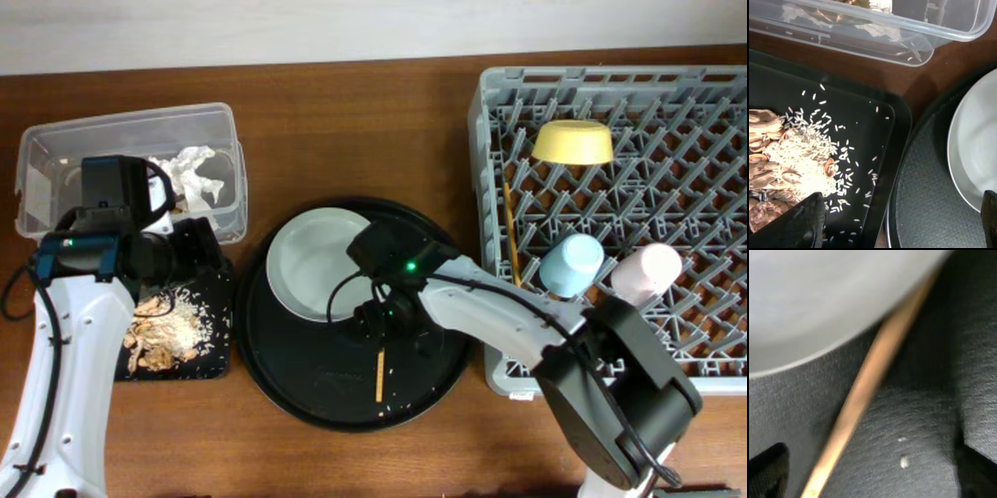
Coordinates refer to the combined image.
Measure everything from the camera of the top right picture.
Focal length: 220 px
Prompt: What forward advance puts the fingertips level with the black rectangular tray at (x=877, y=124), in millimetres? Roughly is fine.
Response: Around 150 mm.

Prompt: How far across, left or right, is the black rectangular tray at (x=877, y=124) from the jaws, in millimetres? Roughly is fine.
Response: 30 mm left.

